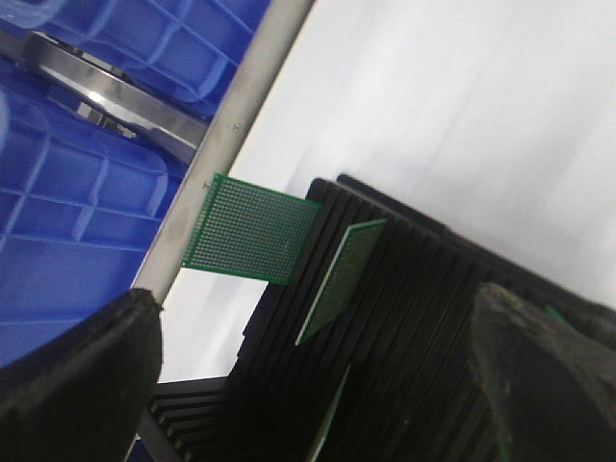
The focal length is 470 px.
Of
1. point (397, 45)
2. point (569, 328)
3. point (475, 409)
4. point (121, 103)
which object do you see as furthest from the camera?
point (121, 103)

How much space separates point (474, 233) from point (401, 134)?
86mm

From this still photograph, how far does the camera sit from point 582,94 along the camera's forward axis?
0.262m

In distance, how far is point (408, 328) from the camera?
0.839 ft

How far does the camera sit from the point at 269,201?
0.285 meters

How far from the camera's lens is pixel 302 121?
1.240 feet

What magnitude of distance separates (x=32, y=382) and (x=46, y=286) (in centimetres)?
31.2

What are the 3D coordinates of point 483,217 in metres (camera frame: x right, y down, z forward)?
(0.102, 0.004, 0.278)

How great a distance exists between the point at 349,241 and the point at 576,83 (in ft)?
0.531

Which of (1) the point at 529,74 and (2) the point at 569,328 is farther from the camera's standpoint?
(1) the point at 529,74

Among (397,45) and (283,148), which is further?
(283,148)

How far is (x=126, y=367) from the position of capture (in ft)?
0.293

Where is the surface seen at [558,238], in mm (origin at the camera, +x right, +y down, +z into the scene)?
(132, 15, 252)

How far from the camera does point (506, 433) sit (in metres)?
0.092

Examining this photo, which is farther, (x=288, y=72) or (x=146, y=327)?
(x=288, y=72)

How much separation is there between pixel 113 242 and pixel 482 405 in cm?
28.4

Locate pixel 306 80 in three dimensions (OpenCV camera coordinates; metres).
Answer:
(-0.002, -0.106, 0.387)

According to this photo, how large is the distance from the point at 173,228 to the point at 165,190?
0.114 ft

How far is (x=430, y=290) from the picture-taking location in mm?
252

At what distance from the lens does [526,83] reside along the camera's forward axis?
282mm

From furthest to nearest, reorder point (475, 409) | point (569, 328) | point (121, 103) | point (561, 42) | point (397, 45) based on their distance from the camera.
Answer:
point (121, 103)
point (397, 45)
point (561, 42)
point (475, 409)
point (569, 328)

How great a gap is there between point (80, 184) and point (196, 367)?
0.168 meters

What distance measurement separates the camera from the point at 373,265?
0.901ft
